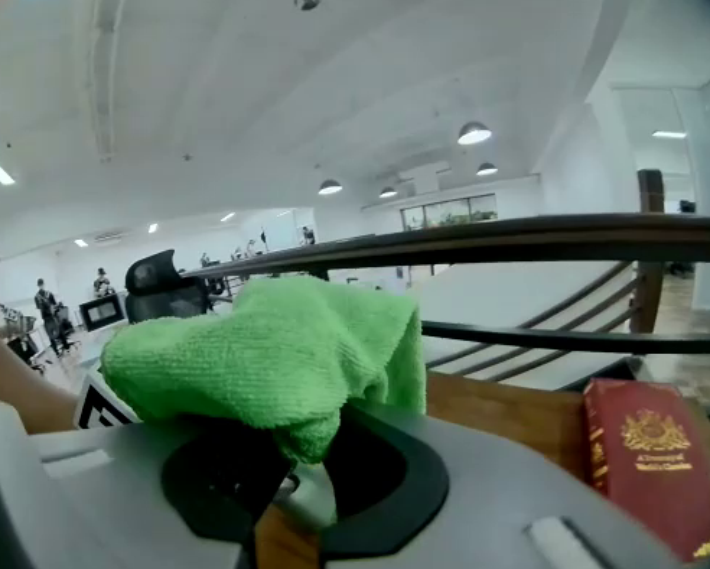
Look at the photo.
**The surface at <443, 148> from the surface at <453, 104>, distance in metres? Digits only.**
1.64

**Check the photo: how much farther is the surface at <386, 214> than the surface at <380, 106> in metres? Digits only.**
4.01

**Need depth of the surface at <316, 250> from the camera. Measure in metres. Digits only.**
0.63

**How far away does the surface at <453, 104> sit from the point where this was shot in metres? Digits only.**
3.33

